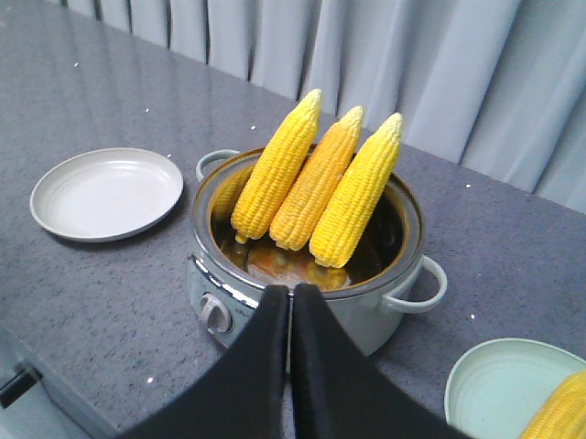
With the white plate at 104,196 as the fixed target, is the pot at 367,293 moved down or up in the image? -> Up.
On the screen, which way vertically is the resting cob at 281,159 from the pot at 367,293? Up or down? -> Up.
which way would the white plate at 104,196 have to go, left or right, to be in the middle of the frame horizontally? -> Right.
Which side of the image would the pot at 367,293 move toward on its way to the white plate at 104,196, the left or the right? -> Left.
Toward which side of the frame must the white plate at 104,196 be moved to get to the resting cob at 281,159? Say left or right. -> Right.
To reach where the pot at 367,293 sits, must the white plate at 104,196 move closer to the camera or farther from the camera? -> Closer.
Is the resting cob at 281,159 narrow enough for fingers limited to a 100 millimetres opening? Yes or no? -> Yes.
